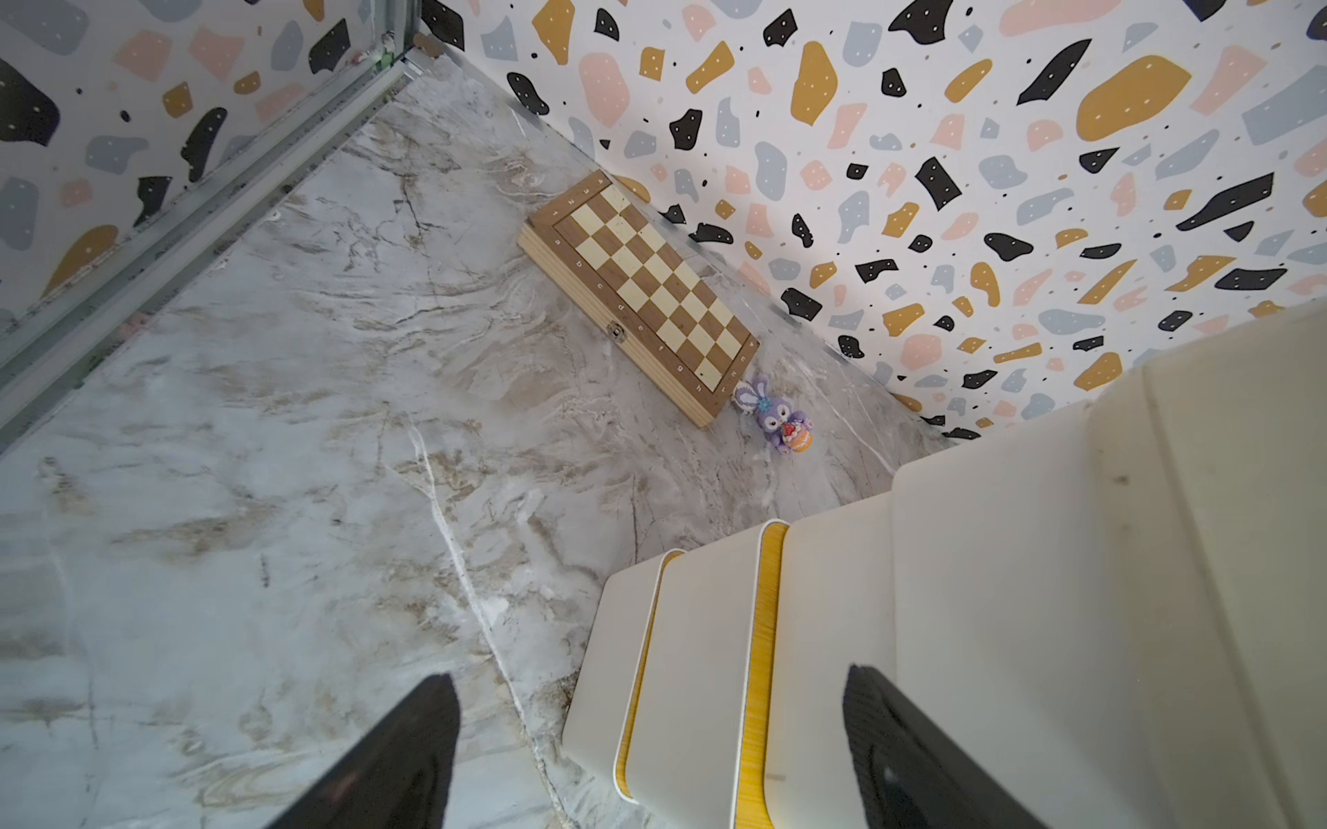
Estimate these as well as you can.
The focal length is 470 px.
> In the actual world, the small toy at 785,424 is how far from the wooden chessboard at 591,240 in millimeters? Number only.
259
> longest dimension the wooden chessboard
(Unit: millimeters) Number only.
236
